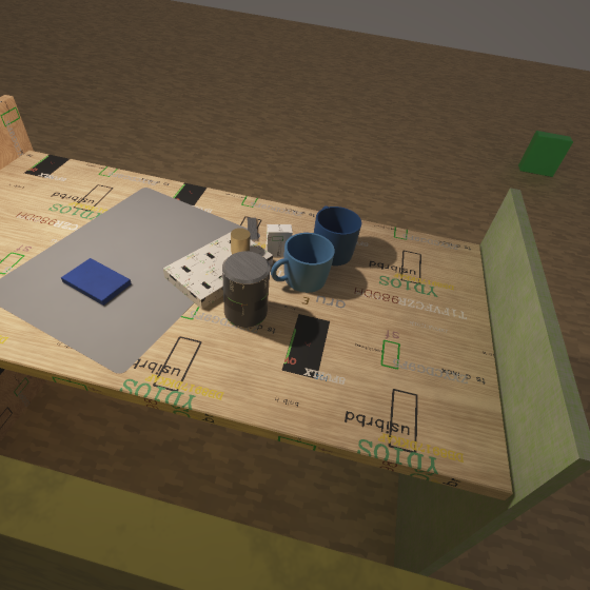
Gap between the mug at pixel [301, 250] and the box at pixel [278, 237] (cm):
2
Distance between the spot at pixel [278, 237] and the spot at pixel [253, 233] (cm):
9
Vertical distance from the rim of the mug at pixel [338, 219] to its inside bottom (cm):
8
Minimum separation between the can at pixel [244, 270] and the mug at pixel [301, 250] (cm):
3
